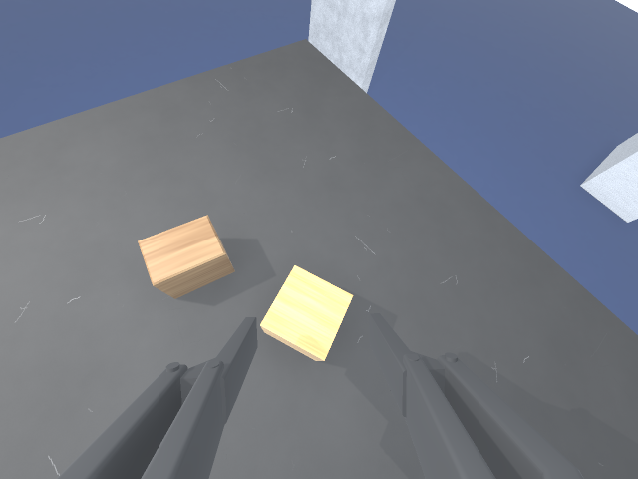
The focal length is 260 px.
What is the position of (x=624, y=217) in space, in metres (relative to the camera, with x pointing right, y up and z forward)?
(1.603, 0.118, 1.379)

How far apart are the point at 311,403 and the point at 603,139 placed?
8.015 feet

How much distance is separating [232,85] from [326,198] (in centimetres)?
21.4

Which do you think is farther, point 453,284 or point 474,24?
point 474,24

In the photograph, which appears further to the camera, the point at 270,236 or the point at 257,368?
the point at 270,236

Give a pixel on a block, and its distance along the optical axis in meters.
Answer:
(307, 313), 0.193 meters

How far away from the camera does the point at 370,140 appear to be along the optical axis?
1.137 feet

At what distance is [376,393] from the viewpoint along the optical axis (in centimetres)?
22.2

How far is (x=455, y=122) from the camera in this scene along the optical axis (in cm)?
155.5

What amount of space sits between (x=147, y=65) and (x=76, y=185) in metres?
1.624

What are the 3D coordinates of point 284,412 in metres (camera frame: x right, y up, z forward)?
(-0.027, -0.137, 0.208)

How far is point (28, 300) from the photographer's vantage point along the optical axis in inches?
8.62

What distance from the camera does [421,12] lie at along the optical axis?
2060 millimetres

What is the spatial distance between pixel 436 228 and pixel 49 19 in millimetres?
2391

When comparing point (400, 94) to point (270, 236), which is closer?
point (270, 236)

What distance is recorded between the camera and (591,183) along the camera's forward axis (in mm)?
1411

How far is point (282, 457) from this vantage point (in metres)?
0.197

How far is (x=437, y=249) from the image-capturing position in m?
0.289
